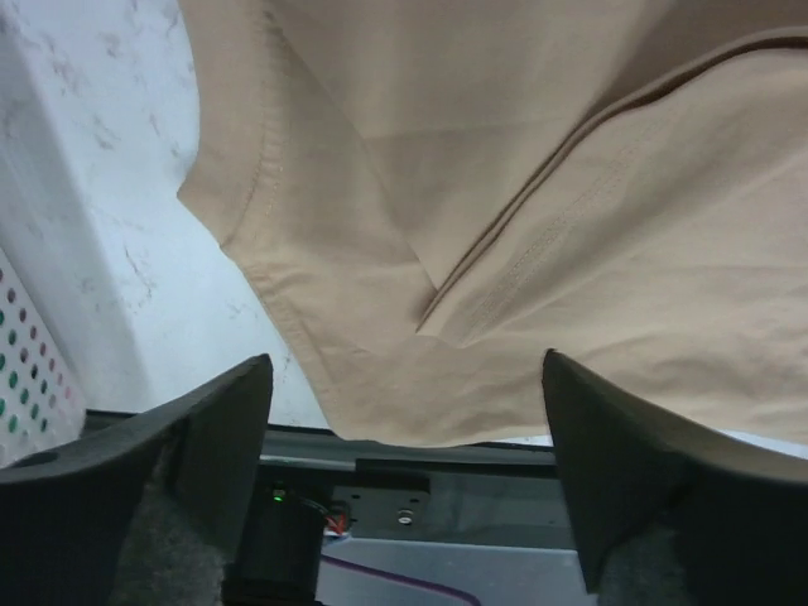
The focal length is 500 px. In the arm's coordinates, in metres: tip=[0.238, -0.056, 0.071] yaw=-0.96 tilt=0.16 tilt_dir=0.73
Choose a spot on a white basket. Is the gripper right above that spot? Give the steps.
White basket: pixel (43, 407)
Spot straight below the gripper: (409, 245)
Offset right in the picture ≈ -0.162 m
Offset up in the picture ≈ -0.065 m
Picture right, in the arm's axes = (cos(yaw), sin(yaw)) = (cos(-0.96), sin(-0.96)) = (0.574, -0.819)
Picture up, in the arm's axes = (-sin(yaw), cos(yaw)) = (0.819, 0.574)
Move = offset right × picture right + offset up × picture up = -0.162 × (0.574, -0.819) + (-0.065) × (0.819, 0.574) = (-0.146, 0.095) m
New position = tip + move = (0.238, -0.056) + (-0.146, 0.095) = (0.092, 0.039) m
Distance to move = √((-0.146)² + 0.095²) = 0.174 m
Lined up (within 0.02 m)? 0.174 ≥ 0.02, so no
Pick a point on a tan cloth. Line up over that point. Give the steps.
Tan cloth: pixel (450, 188)
Spot straight below the gripper: (409, 245)
Offset right in the picture ≈ 0.014 m
Offset up in the picture ≈ 0.025 m
Picture right, in the arm's axes = (cos(yaw), sin(yaw)) = (cos(-0.96), sin(-0.96)) = (0.574, -0.819)
Picture up, in the arm's axes = (-sin(yaw), cos(yaw)) = (0.819, 0.574)
Move = offset right × picture right + offset up × picture up = 0.014 × (0.574, -0.819) + 0.025 × (0.819, 0.574) = (0.029, 0.003) m
New position = tip + move = (0.238, -0.056) + (0.029, 0.003) = (0.267, -0.053) m
Distance to move = √(0.029² + 0.003²) = 0.029 m
Lined up already (within 0.02 m)? 0.029 ≥ 0.02, so no
